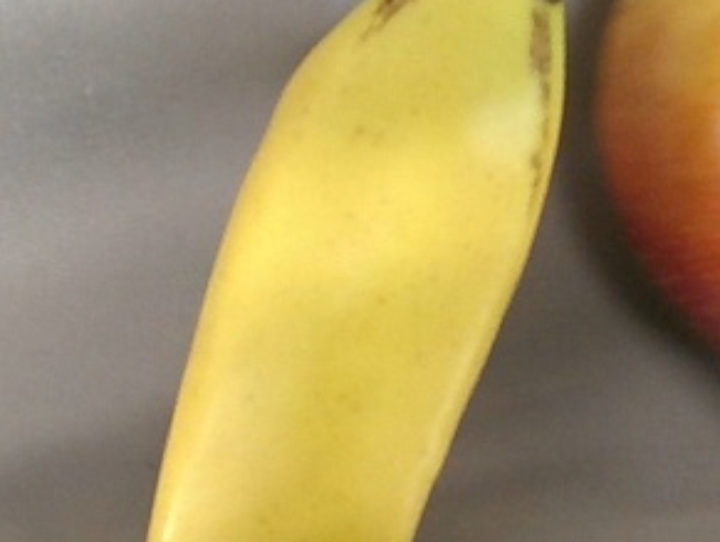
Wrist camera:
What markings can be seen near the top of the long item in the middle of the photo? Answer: It has dark brown streaks and a few small specks near the top.
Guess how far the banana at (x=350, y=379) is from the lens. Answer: Approximately 11.3 cm
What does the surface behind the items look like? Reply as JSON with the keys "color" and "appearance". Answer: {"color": "grey", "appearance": "smooth with soft, blurry shading"}
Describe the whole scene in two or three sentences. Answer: A yellow banana with some brown marks fills the middle of this close-up view, running from the top down to the bottom edge. At the right edge is part of a round, red and orange object that looks like a fruit. Both are seen against a plain grey background.
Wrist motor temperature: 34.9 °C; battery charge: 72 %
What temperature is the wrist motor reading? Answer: The wrist motor is reading 34.9 °C.
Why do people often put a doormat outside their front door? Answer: It lets people wipe dirt and water off their shoes before they come inside.
